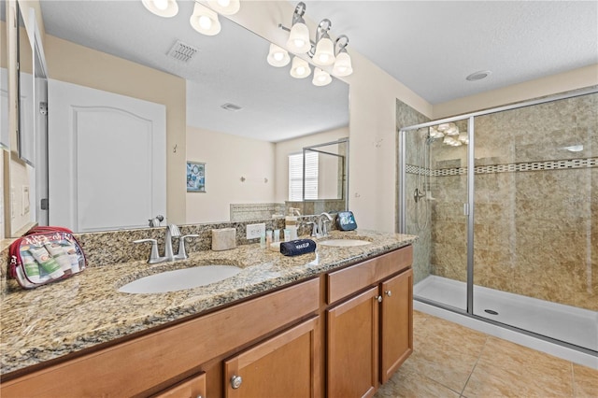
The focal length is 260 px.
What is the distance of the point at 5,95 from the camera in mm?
719

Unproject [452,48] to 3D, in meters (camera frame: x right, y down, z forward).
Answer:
(1.29, -1.27, 2.14)

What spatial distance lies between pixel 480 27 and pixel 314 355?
8.05 ft

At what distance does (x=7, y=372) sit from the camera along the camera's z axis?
0.42 meters

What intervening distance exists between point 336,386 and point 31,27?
1.76 m

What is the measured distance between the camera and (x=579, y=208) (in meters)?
2.38

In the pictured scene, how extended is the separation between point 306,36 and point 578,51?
2369mm

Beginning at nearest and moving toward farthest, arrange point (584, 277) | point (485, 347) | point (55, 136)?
1. point (55, 136)
2. point (485, 347)
3. point (584, 277)

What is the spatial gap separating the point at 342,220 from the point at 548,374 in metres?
1.66

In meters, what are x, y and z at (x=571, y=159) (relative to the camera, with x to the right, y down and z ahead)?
(2.58, -0.38, 2.42)

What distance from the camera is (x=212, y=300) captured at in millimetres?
676

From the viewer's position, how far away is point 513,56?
87.8 inches

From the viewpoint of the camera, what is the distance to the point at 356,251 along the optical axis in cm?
124

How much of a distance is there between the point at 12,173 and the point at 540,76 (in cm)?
388

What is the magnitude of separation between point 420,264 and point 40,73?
3.44 meters

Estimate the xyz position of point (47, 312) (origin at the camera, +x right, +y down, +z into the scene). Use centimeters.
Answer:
(-57, 26, 58)

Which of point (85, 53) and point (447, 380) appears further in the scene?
point (447, 380)

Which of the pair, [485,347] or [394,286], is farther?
[485,347]

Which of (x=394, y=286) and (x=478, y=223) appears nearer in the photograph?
(x=394, y=286)

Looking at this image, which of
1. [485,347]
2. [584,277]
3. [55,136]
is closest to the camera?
[55,136]

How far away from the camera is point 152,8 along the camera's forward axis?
1.13 metres

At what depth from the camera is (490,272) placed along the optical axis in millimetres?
2863

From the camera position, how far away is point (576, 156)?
2.40 meters
